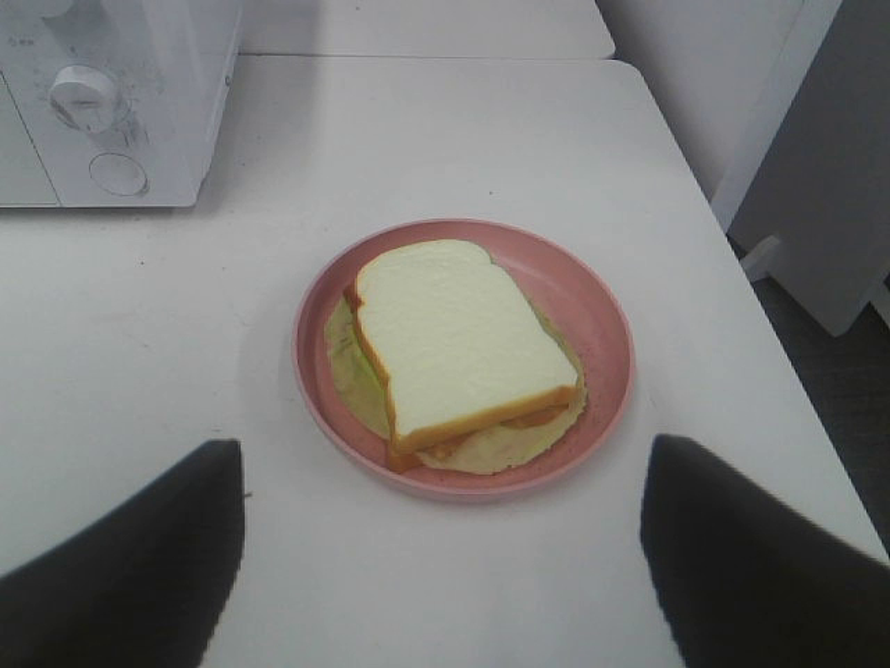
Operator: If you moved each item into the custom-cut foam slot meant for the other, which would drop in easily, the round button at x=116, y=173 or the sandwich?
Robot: The round button
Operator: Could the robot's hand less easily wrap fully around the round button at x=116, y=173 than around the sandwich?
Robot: No
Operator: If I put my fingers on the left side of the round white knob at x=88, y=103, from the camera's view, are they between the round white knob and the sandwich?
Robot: No
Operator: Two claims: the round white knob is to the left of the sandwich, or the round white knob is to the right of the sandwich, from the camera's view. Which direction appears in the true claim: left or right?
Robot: Left
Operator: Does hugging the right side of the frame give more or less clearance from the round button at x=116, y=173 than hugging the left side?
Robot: More
